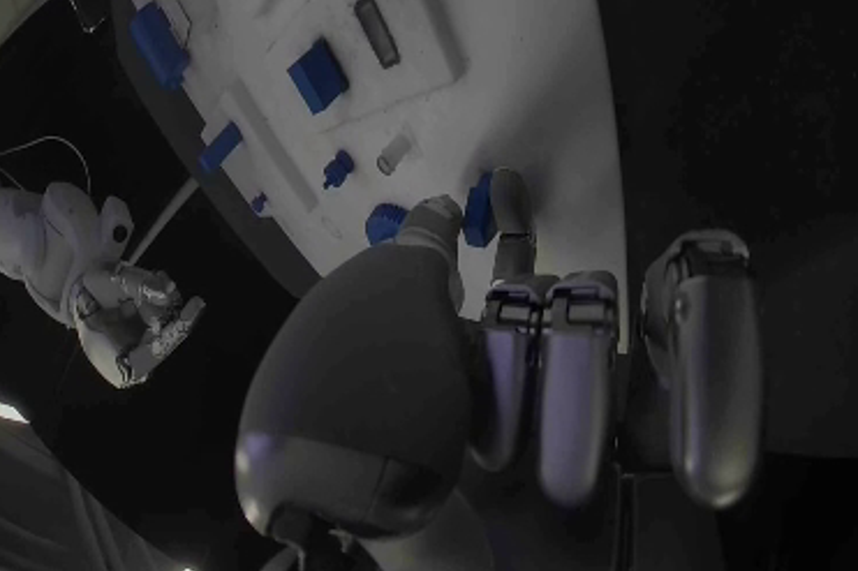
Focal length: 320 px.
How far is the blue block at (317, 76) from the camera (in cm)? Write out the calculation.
Actual span ~ 2.1 cm
Endpoints: (306, 55), (332, 101)
Span in pixels = sqrt((332 - 306)**2 + (101 - 55)**2) = 53 px
Distance from the camera = focal length * actual span / span in pixels = 320 * 2.1 / 53 = 12.7 cm
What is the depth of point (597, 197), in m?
0.125
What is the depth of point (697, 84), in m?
0.080
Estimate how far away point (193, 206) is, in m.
1.186
